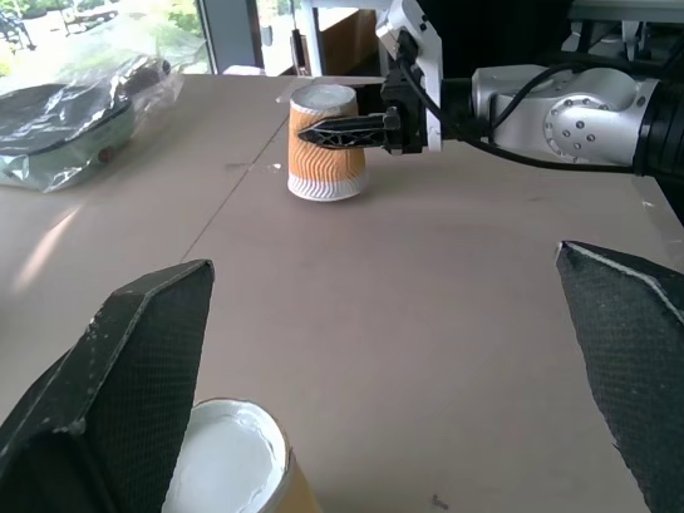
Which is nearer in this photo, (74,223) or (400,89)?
(400,89)

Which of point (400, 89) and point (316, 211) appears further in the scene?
point (316, 211)

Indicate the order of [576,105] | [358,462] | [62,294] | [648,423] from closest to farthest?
[648,423] < [358,462] < [576,105] < [62,294]

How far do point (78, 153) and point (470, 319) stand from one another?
408 mm

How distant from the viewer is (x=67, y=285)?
0.377 m

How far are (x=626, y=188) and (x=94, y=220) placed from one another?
47.6cm

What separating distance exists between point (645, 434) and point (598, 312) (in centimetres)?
2.1

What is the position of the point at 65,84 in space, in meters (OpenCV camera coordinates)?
(-0.330, -0.206, 0.579)

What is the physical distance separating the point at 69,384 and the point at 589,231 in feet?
1.304

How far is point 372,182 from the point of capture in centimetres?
46.6

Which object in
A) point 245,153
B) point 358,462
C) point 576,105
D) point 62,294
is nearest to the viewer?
point 358,462

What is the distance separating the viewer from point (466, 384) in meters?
0.285

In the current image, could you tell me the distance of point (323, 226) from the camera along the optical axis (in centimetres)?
41.8

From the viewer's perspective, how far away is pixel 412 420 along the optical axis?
0.269 meters

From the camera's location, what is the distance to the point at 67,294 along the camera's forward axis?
36.9cm

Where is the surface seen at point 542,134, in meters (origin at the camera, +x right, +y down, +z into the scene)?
(0.137, -0.083, 0.334)

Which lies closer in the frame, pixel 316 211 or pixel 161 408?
pixel 161 408

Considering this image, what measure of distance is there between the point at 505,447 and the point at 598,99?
0.214 metres

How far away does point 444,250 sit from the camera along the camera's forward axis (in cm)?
38.2

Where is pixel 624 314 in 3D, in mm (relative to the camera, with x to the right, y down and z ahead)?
(45, 9, 78)

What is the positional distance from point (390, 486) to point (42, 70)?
0.661 meters

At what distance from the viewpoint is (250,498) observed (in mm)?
163

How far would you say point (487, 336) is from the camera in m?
0.312
